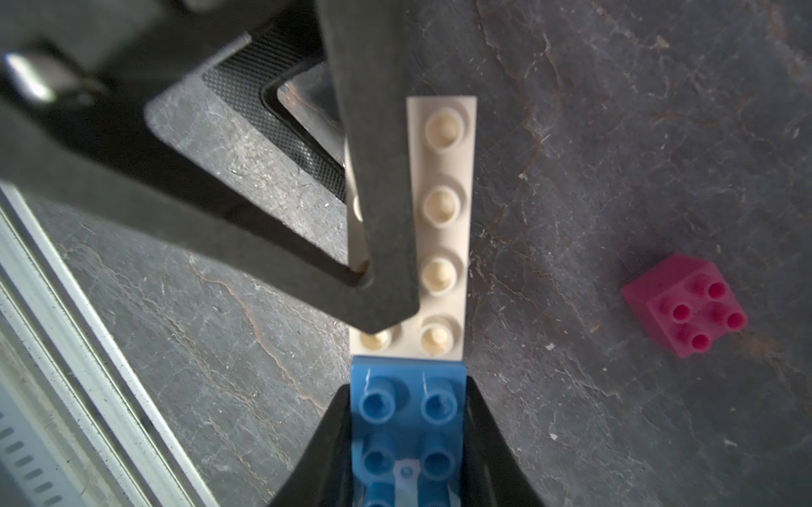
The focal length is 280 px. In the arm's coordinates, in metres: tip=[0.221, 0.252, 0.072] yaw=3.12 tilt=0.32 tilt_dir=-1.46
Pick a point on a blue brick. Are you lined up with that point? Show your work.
Blue brick: pixel (408, 422)
Where the gripper would land: (401, 407)
Error right in the picture ≈ 0.003 m
Error up in the picture ≈ 0.011 m (as if seen from straight overhead; perspective puts the point's pixel below the landing spot)
Picture right, in the arm's axes = (cos(yaw), sin(yaw)) = (cos(3.12), sin(3.12)) = (-1.000, 0.022)
Picture up, in the arm's axes = (-sin(yaw), cos(yaw)) = (-0.022, -1.000)
Move = error right × picture right + error up × picture up = 0.003 × (-1.000, 0.022) + 0.011 × (-0.022, -1.000) = (-0.003, -0.011) m
Target = tip + move = (0.221, 0.252) + (-0.003, -0.011) = (0.218, 0.241) m
Distance to move = √((-0.003)² + (-0.011)²) = 0.011 m
Lined up (within 0.02 m)? 0.011 < 0.02, so yes
